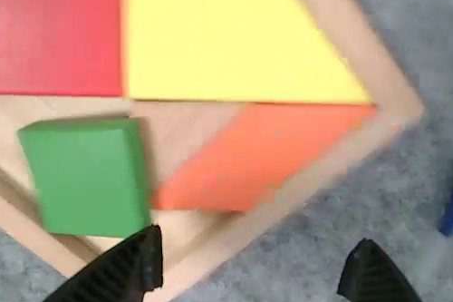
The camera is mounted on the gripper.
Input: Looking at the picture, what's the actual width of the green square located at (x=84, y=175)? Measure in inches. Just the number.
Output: 1.4
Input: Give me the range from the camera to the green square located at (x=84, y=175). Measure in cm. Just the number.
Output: 12.7
